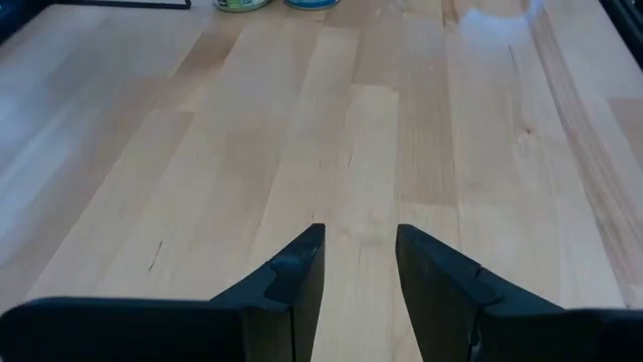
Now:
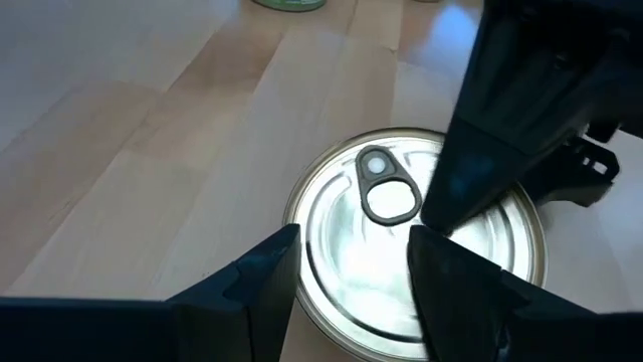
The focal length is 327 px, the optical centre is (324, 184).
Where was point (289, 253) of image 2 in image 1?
on the gripper
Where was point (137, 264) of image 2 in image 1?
[163, 166]
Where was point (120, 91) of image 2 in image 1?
[150, 95]
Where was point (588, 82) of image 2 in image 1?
moved
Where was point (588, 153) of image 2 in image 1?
moved
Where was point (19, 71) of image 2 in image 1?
[104, 94]
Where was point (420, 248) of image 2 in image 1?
on the gripper
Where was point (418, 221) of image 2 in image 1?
moved
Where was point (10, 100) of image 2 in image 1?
[102, 107]
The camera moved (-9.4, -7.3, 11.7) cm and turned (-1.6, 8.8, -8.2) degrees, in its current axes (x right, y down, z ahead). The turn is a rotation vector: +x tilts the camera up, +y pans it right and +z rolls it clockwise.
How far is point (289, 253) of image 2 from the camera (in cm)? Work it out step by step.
Match in image 1: it moves with the camera, so can't triangulate
Depth ≈ 8.6 cm
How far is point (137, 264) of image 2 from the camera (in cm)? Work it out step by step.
Match in image 1: (163, 166)
Lens distortion: small
Corrected for the turn = (163, 166) rotated by (1.6, -8.8, 8.2) degrees = (100, 126)
Shift in y = 126 - 264 = -138 px
Pixels from centre = 126 - 184 = -58 px
Depth = (focal length · move down - pixels from centre · move ahead) / shift = (327 · (-7.3) - (-58) · 11.7) / (-138) = (-2387.1 - (-678.6)) / (-138) = -1708.5 / (-138) = 12.4 cm
